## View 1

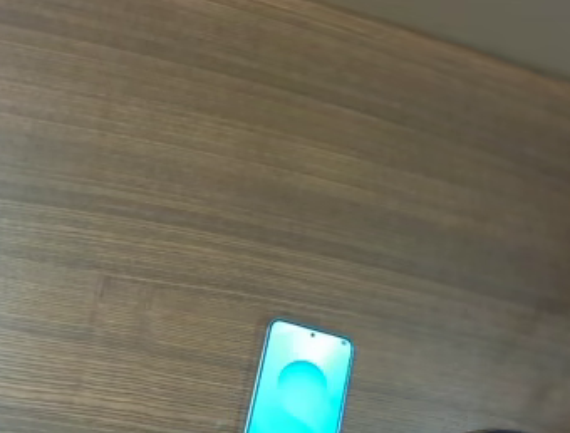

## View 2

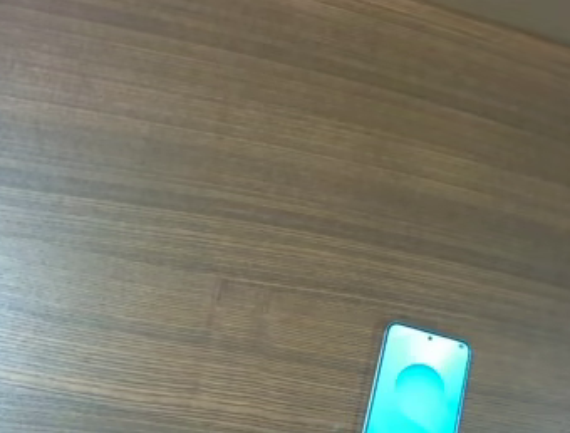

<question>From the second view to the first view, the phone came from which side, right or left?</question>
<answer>right</answer>
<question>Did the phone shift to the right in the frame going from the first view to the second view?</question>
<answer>yes</answer>
